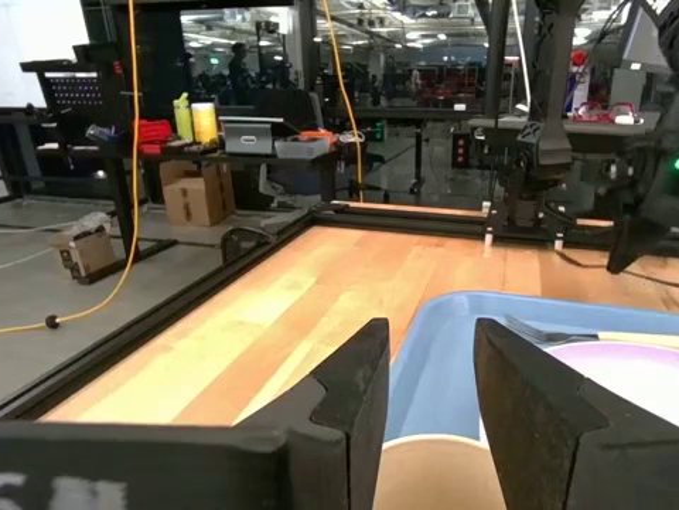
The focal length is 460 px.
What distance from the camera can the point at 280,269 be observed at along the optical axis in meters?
0.66

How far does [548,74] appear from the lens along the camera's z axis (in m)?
0.61

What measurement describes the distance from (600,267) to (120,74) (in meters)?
2.23

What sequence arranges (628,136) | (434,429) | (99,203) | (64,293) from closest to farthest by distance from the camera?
1. (434,429)
2. (628,136)
3. (64,293)
4. (99,203)

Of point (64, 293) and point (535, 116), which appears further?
point (64, 293)

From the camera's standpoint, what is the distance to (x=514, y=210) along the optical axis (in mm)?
705

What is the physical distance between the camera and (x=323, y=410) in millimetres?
64

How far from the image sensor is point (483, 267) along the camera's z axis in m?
0.64

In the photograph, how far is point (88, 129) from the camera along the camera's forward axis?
228.7 cm

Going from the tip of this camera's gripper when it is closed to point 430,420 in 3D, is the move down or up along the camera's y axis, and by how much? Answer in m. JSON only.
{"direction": "down", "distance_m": 0.110}

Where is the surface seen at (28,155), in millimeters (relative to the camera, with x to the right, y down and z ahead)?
(-2545, -823, 4055)

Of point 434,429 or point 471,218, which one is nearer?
point 434,429

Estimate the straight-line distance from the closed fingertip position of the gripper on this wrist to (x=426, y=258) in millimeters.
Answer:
585

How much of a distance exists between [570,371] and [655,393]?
1.174ft

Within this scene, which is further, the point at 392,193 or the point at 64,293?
the point at 392,193

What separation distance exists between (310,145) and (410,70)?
2125 mm

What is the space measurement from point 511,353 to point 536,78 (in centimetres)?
66.4

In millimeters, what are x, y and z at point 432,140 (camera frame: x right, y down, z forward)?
(737, -898, 3564)

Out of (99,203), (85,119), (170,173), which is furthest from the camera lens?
(99,203)

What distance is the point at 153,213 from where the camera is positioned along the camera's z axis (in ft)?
13.35

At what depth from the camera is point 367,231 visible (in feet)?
2.66

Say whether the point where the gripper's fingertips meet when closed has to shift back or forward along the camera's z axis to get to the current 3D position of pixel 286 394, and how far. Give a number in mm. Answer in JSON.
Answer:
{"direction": "back", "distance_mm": 37}

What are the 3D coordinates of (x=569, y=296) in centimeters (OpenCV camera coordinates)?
(28.8, 5.2, 54.3)

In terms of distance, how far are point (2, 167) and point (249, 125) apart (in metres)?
3.23

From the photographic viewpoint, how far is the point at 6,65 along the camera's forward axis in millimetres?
3740

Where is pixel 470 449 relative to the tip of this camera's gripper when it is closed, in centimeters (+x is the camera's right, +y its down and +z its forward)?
(3.3, 6.1, 7.7)

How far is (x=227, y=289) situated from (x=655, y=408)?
0.48 m
